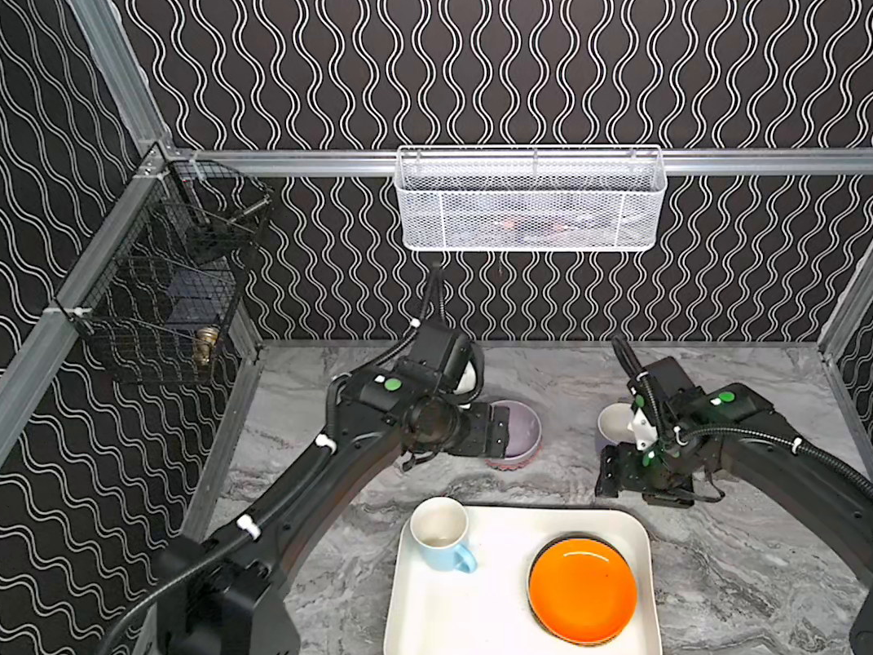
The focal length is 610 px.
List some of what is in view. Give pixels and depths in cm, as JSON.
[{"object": "black wire basket", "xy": [163, 298], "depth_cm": 96.6}, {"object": "white wire mesh basket", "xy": [529, 199], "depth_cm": 61.7}]
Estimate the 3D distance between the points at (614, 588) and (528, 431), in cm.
28.7
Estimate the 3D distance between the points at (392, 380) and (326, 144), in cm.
56.7
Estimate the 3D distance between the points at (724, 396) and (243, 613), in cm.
48.0
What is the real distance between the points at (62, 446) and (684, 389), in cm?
75.0
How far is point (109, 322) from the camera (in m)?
0.838
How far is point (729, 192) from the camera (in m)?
1.017
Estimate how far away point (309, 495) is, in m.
0.493
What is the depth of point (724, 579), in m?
0.921
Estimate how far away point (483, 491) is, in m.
1.016
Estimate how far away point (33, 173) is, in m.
0.701
